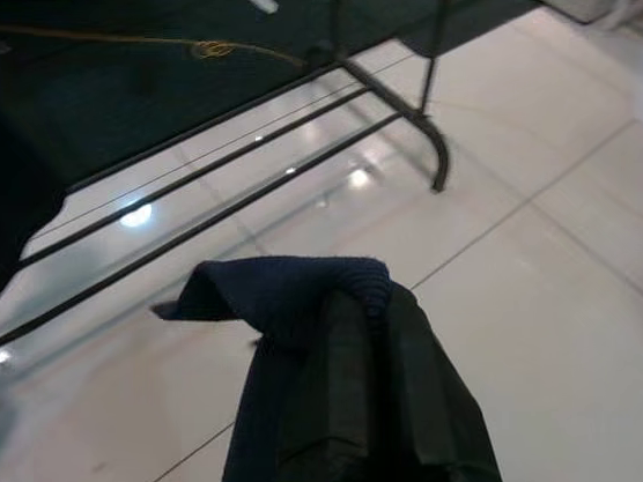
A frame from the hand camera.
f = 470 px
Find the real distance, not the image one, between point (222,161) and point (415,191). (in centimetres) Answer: 41.1
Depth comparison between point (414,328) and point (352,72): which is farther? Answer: point (352,72)
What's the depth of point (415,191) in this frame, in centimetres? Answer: 100.4
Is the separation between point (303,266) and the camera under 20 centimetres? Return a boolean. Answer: True
